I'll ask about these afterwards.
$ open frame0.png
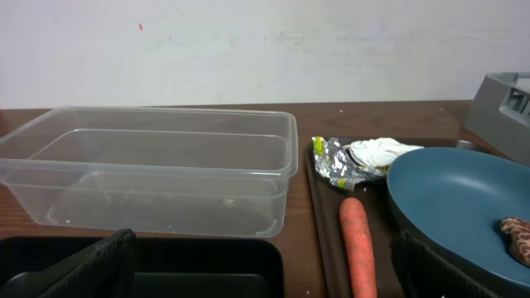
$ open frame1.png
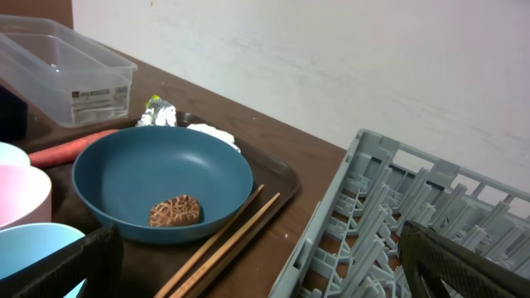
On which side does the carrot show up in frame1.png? Left
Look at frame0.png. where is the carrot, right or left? Right
